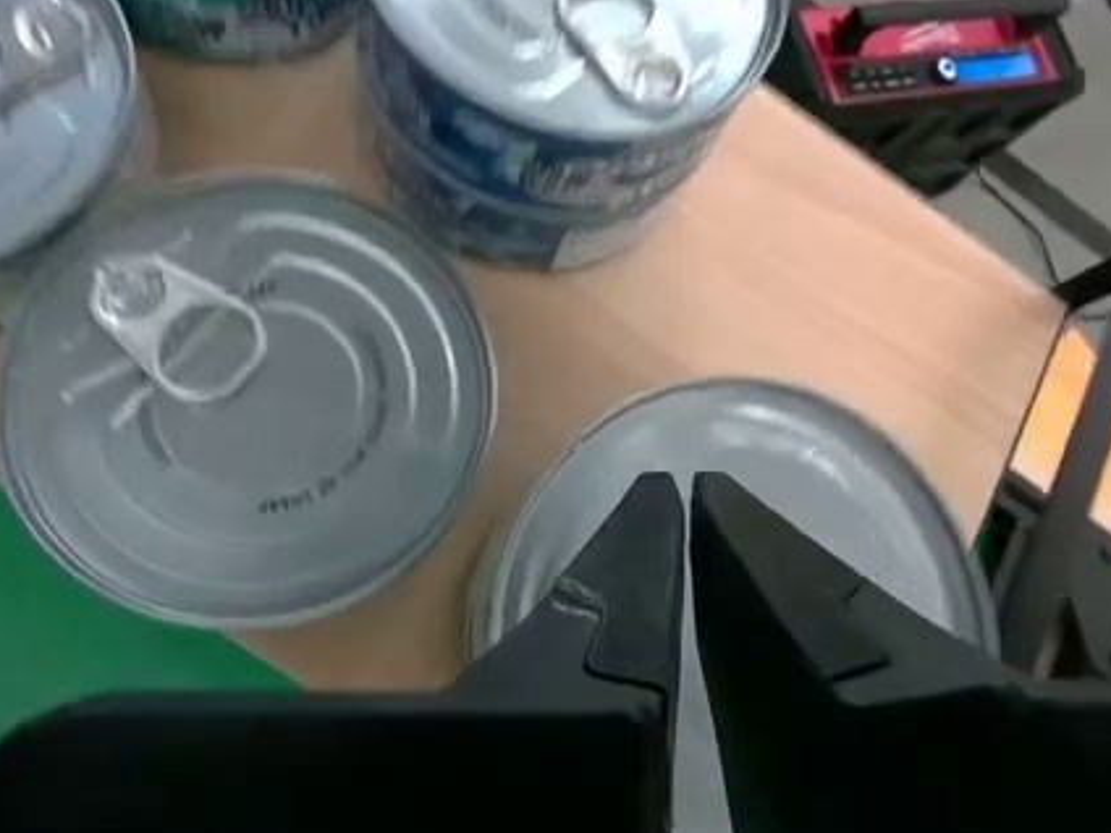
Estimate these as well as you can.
The breadth of the silver tin at [247, 415] is about 84 millimetres.
The distance from the camera to the silver tin at [247, 415] is 152 millimetres.
